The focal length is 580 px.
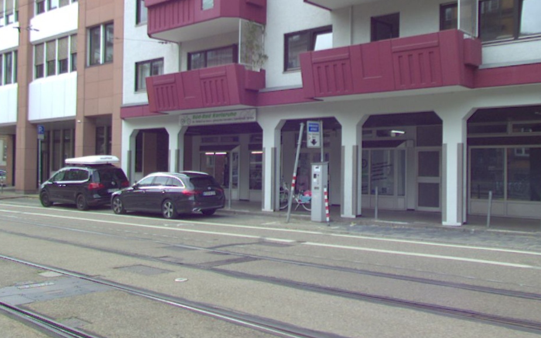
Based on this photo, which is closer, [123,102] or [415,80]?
[415,80]

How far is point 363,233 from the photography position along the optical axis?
14.4 meters

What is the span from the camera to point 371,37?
55.5ft

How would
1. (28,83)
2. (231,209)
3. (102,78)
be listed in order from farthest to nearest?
1. (28,83)
2. (102,78)
3. (231,209)

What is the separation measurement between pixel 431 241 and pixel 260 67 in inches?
360

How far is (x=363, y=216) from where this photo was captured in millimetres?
17687

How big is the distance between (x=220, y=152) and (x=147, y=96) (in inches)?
167

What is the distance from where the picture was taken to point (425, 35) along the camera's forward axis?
46.1 ft

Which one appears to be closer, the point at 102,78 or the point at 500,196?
the point at 500,196

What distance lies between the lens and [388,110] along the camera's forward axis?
16.4 m

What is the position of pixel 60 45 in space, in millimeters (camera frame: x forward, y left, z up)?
(28941, 10499, 5998)

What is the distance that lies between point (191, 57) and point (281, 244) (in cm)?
1251

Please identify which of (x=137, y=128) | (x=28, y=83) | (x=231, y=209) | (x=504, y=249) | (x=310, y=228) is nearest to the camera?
(x=504, y=249)

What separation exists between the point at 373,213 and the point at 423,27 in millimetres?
6142

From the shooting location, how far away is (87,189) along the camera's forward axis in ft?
72.1

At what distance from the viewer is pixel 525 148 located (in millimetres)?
17530

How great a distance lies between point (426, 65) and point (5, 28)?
89.1ft

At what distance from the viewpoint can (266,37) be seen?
63.6 ft

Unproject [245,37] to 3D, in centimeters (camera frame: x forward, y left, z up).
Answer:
(1890, 83, 416)

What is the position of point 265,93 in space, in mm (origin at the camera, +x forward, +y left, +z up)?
(18754, 153, 2371)

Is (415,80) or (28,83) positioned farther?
(28,83)

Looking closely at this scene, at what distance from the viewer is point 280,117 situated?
62.3 feet

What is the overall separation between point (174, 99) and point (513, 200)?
37.9 ft
